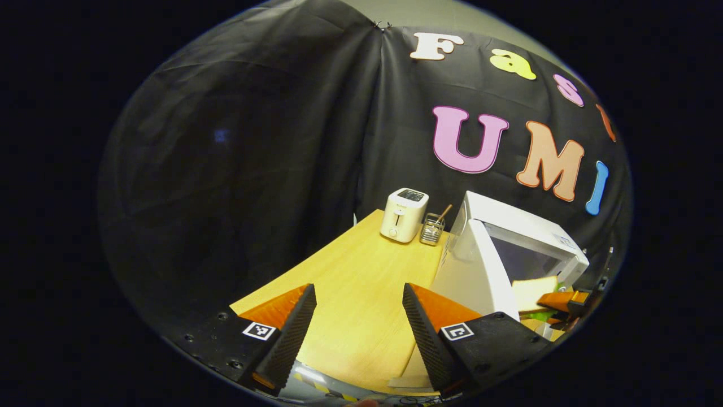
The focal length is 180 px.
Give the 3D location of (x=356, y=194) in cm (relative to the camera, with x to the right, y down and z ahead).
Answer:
(-2.5, -7.4, 90.3)

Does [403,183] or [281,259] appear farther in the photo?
[403,183]

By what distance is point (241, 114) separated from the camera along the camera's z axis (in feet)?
1.012

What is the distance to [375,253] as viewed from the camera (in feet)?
1.748

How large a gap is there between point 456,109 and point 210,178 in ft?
2.924

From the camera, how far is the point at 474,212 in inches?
13.17

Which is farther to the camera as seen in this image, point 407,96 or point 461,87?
point 407,96

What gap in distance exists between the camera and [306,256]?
713 mm

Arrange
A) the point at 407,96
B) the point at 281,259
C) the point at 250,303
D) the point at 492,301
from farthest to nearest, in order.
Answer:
the point at 407,96
the point at 281,259
the point at 250,303
the point at 492,301

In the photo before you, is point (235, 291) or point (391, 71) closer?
point (235, 291)

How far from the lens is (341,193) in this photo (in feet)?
2.677

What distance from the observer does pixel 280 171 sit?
49.1cm

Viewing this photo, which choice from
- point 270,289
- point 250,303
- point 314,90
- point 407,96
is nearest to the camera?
point 250,303

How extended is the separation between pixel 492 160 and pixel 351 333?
2.597ft

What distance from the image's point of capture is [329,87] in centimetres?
50.7

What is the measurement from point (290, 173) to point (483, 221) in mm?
535

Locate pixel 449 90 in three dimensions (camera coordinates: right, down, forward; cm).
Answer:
(38.8, -58.7, 56.7)

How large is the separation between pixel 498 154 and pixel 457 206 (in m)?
0.315

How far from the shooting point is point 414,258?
536 mm

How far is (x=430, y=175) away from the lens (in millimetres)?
743

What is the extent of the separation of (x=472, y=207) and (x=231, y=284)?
2.364ft

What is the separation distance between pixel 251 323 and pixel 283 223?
53.1 cm

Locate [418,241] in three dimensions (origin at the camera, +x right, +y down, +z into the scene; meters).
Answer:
(0.211, 0.146, 0.639)
